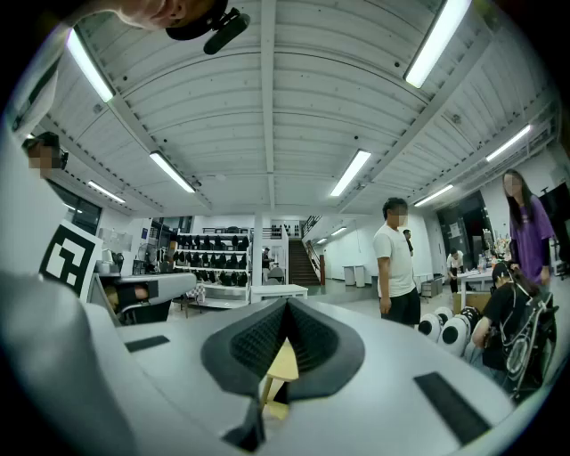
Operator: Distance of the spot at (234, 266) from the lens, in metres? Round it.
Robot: Depth: 3.05 m.
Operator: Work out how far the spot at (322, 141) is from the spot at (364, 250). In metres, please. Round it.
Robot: My estimate is 4.08 m.
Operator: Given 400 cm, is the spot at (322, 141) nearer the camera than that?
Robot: Yes
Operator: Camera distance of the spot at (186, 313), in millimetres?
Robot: Estimated at 2116 mm.
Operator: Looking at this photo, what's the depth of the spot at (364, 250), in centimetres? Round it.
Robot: Depth: 452 cm.
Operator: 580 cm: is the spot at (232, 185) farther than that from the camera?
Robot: No
